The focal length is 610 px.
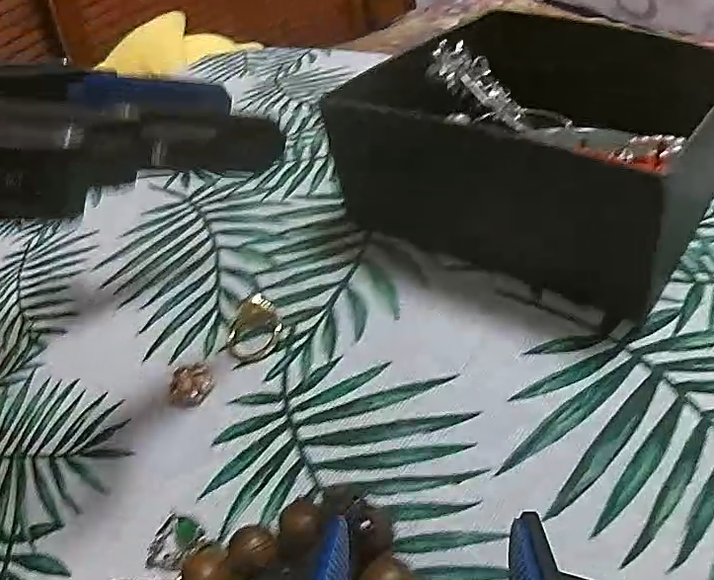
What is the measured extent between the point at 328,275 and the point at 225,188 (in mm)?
102

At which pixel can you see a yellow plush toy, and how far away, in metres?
[165,40], 0.715 metres

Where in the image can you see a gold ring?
(254,324)

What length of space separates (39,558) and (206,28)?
3.669ft

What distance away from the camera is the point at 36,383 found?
0.220 meters

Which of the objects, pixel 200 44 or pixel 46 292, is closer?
pixel 46 292

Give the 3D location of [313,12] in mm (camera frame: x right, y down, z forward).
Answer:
(-111, -631, 1278)

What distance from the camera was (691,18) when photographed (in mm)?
1665

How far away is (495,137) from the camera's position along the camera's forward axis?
0.570ft

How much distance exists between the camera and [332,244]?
0.245m

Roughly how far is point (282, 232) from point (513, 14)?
15.3 centimetres

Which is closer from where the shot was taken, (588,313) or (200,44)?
(588,313)

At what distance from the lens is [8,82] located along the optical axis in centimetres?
16.9

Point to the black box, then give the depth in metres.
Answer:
(530, 207), 0.182 metres

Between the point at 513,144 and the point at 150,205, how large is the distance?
204 mm

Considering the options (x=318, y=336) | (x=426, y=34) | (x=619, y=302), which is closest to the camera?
(x=619, y=302)

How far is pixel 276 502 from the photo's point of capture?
0.159m

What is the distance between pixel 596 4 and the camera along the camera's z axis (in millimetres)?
1869

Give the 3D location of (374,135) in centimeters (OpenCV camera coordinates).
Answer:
(0.5, -5.4, 20.8)

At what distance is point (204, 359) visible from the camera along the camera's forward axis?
209 millimetres
